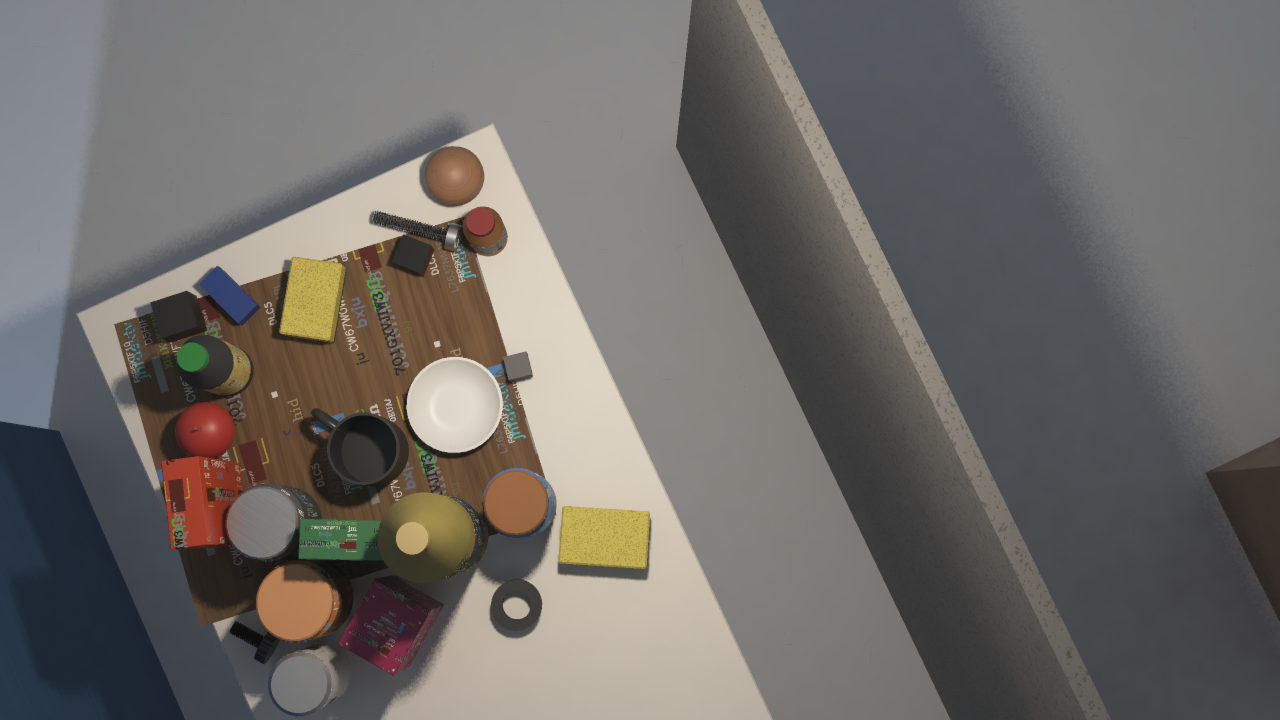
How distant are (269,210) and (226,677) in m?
0.700

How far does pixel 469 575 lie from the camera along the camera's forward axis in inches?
73.44

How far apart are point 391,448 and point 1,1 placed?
1186mm

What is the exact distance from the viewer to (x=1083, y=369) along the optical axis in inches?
99.44

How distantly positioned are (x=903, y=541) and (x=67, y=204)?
4.443ft

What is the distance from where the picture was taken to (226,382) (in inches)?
70.73

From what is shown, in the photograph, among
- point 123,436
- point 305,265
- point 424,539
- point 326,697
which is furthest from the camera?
point 123,436

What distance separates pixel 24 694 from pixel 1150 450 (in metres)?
1.603

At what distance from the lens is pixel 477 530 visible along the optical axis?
174.4 centimetres

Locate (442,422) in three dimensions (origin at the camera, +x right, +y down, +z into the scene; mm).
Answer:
(-221, 70, 1877)

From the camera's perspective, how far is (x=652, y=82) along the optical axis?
2.567 metres

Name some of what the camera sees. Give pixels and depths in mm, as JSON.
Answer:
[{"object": "box", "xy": [391, 624], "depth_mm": 1735}]

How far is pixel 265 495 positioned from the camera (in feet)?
5.731

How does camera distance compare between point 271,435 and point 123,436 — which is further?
point 123,436

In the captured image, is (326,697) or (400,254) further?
(400,254)

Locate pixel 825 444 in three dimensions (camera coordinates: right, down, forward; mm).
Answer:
(269, 123, 2438)

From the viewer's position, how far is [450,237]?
187.2cm

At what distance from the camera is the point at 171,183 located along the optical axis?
2549 millimetres
